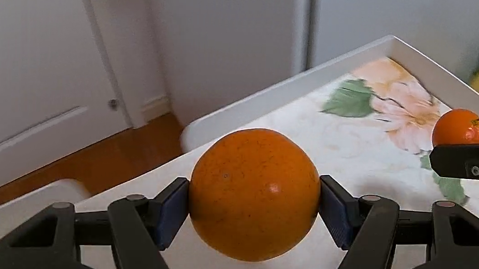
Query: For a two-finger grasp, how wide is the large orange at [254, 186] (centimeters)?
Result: Somewhere near 5.3 cm.
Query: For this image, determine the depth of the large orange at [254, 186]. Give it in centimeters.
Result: About 12.3 cm from the camera.
